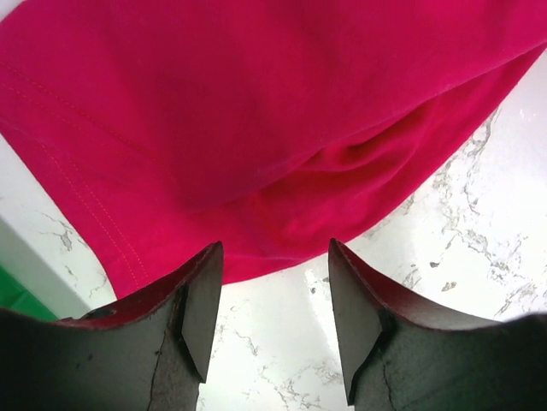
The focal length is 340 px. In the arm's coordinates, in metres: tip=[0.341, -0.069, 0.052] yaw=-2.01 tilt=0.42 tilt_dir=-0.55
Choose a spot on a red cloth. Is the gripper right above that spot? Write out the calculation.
Red cloth: at (267, 128)
Going straight down, the gripper lands at: (271, 210)
Gap right in the picture ≈ -0.002 m
Gap up in the picture ≈ 0.049 m
Picture right, in the arm's axes = (cos(yaw), sin(yaw)) = (cos(-2.01), sin(-2.01)) = (-0.425, -0.905)
Picture up, in the arm's axes = (-sin(yaw), cos(yaw)) = (0.905, -0.425)
Move = gap right · picture right + gap up · picture up = -0.002 · (-0.425, -0.905) + 0.049 · (0.905, -0.425) = (0.045, -0.019) m
Target = tip + move = (0.341, -0.069) + (0.045, -0.019) = (0.386, -0.088) m
Distance to move = √(0.045² + (-0.019)²) = 0.049 m
Lined up (within 0.02 m)? 0.049 ≥ 0.02, so no
